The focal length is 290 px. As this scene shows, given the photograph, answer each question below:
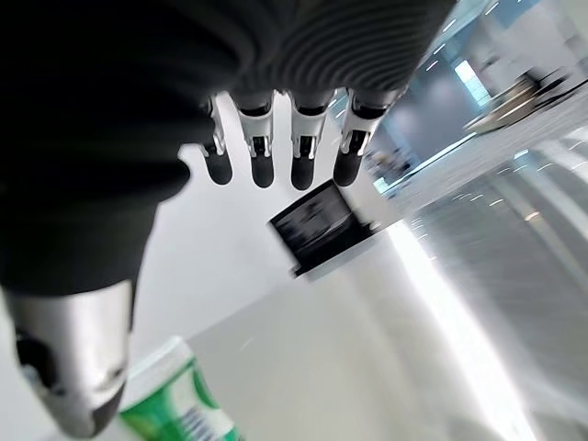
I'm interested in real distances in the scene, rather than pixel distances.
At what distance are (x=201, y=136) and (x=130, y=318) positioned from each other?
4.5 centimetres

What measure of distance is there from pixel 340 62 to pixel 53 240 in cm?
7.2

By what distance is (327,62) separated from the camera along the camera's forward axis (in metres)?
0.069

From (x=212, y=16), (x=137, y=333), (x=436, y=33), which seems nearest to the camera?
(x=212, y=16)

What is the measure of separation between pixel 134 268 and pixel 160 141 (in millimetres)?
28

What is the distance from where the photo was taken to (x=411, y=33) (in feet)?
0.211

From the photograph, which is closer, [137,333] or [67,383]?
[67,383]

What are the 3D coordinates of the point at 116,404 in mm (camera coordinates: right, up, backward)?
(-41, -43, -73)

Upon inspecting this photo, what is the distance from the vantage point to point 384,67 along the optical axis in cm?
7.4

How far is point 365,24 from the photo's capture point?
0.198 ft

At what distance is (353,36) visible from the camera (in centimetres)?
6.3

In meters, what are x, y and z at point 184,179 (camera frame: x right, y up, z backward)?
(-0.020, 0.011, -0.061)

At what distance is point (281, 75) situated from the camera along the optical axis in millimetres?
72

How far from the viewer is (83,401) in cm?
6.5

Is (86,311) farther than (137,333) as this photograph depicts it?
No

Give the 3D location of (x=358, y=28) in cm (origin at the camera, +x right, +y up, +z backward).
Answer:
(1.6, 4.3, -6.1)

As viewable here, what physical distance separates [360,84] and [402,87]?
0.89 inches

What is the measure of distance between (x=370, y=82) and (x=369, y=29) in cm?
1.8

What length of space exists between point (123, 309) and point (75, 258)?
0.017 m

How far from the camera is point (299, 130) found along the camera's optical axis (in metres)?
0.159

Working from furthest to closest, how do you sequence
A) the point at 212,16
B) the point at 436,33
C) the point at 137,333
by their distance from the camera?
1. the point at 137,333
2. the point at 436,33
3. the point at 212,16

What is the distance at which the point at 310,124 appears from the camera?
0.503 feet
